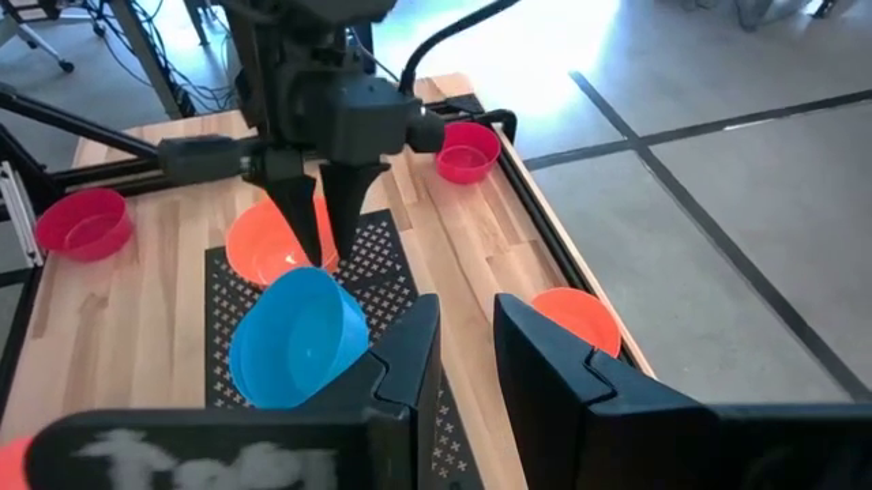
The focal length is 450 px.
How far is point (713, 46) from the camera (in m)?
2.682
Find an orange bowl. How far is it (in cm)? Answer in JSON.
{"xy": [574, 308], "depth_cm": 58.2}
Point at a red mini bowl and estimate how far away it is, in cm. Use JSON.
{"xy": [468, 155], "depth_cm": 79.9}
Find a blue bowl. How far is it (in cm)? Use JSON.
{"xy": [304, 339], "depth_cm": 41.8}
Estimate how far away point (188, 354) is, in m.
0.567
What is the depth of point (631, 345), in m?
0.564
